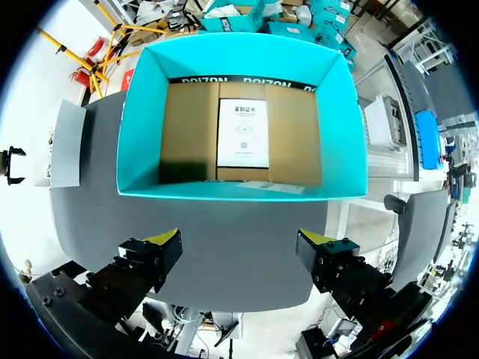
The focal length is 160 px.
**Question:** Please tell me the depth of the white box at pixel [243, 146] as seen from the camera. [centimetres] Return JSON.
**Answer:** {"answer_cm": 34.6}

**Question:** From this photo, how wide is the white box at pixel [243, 146] (centimetres)? Return JSON.
**Answer:** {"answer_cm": 11.0}

**Question:** What's the camera depth reading for the teal box at pixel [323, 74] (centimetres)? Return JSON.
**Answer:** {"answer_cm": 27.2}

